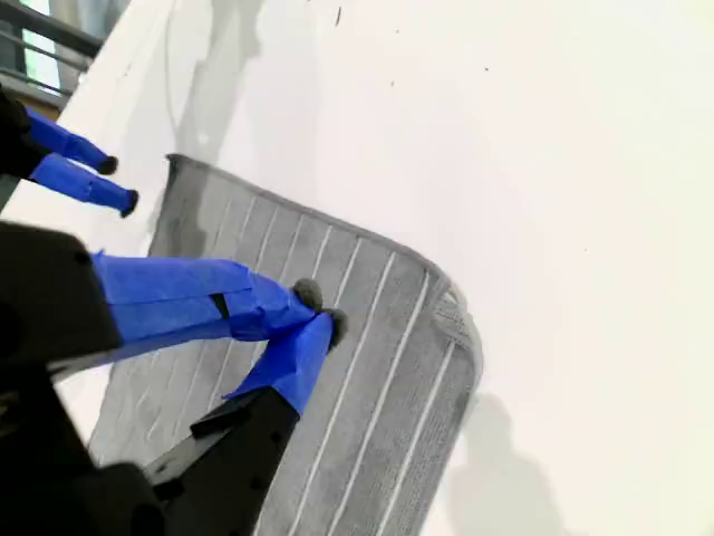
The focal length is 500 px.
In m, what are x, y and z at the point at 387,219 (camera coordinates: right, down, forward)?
(0.012, -0.021, 0.226)

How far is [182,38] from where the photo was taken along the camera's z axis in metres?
0.36

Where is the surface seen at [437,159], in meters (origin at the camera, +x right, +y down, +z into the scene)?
(0.033, -0.046, 0.215)

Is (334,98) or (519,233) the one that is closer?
(519,233)

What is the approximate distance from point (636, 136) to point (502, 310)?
74 millimetres

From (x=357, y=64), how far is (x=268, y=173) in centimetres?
7.5

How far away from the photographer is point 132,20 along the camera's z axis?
1.364ft

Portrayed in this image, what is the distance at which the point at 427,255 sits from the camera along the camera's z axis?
20.8 cm

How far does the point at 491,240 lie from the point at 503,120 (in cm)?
4.9

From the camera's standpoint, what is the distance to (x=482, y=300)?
19.2 cm

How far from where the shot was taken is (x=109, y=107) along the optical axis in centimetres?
41.8

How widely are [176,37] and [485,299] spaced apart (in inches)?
12.09

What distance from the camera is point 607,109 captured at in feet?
0.58

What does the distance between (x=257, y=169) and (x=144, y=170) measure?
0.416ft

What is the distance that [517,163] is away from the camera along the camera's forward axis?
0.636 feet

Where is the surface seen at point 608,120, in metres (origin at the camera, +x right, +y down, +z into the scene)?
(0.086, -0.051, 0.177)

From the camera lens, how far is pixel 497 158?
199 mm

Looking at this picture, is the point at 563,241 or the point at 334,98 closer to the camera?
the point at 563,241

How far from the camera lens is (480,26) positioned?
21.3 cm

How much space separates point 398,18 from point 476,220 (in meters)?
0.11

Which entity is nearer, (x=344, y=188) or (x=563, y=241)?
(x=563, y=241)
